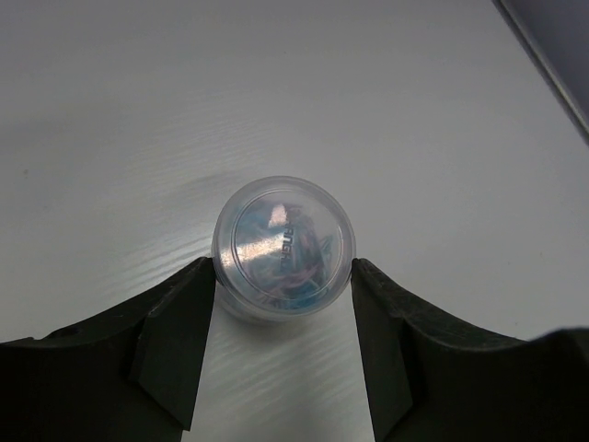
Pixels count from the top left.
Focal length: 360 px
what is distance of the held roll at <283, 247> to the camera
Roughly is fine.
140 millimetres

